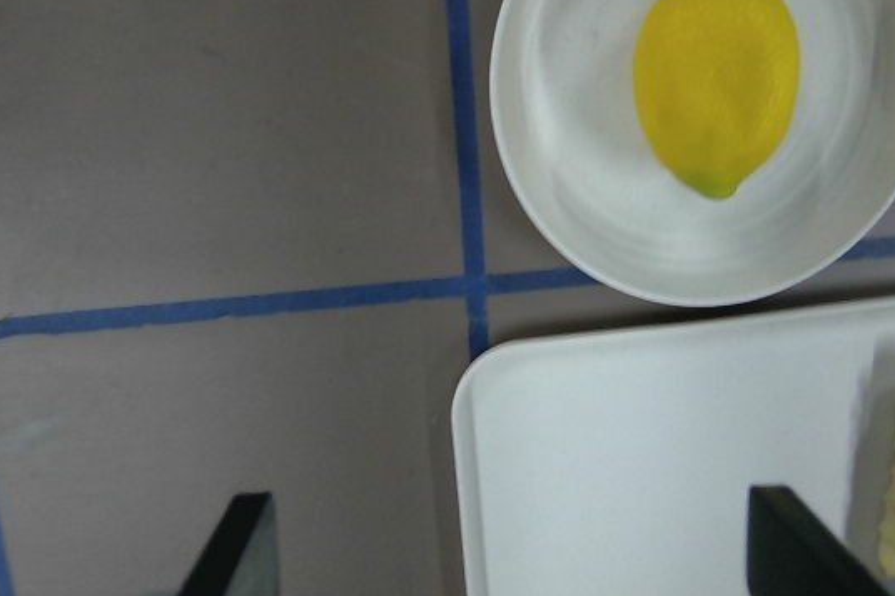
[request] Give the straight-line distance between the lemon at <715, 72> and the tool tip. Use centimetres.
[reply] 20.1 centimetres
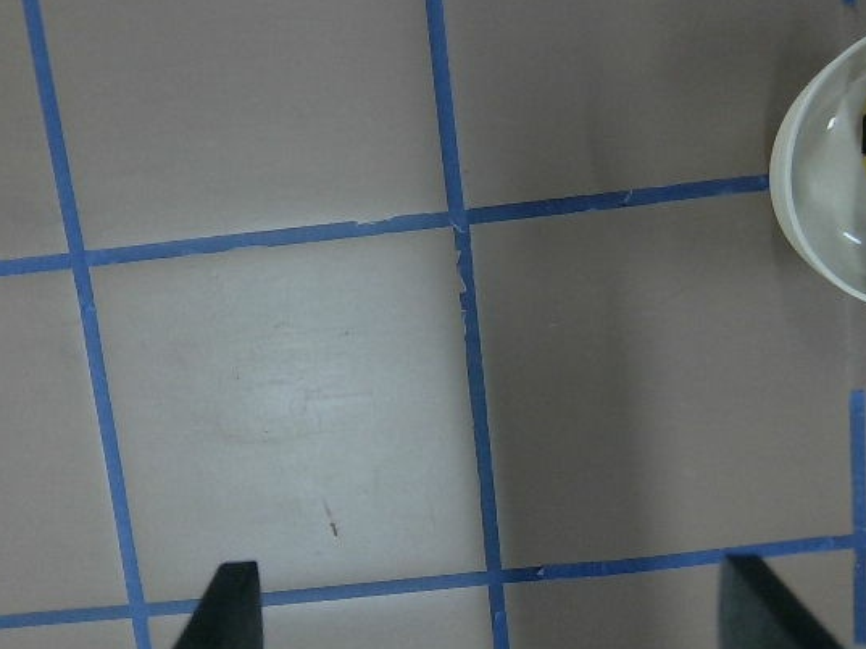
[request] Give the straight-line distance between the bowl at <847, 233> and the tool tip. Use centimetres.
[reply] 39.6 centimetres
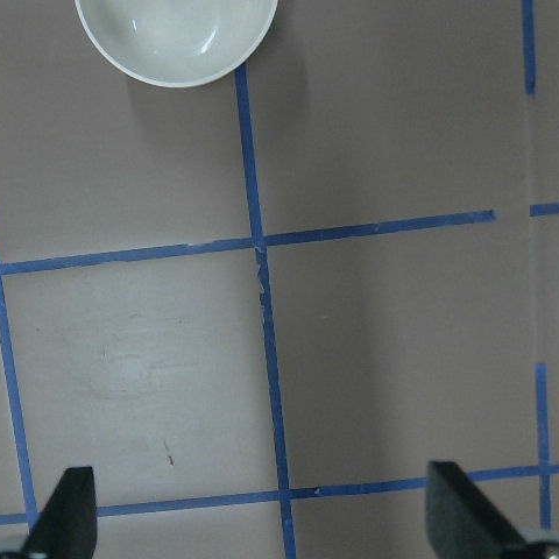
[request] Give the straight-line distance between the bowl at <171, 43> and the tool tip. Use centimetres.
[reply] 39.3 centimetres
